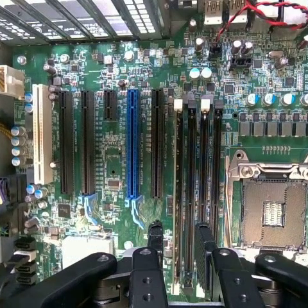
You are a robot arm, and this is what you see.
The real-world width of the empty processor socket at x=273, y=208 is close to 5 centimeters.
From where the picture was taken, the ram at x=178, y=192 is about 21 centimeters away.
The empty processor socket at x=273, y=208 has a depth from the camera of 20 centimeters.
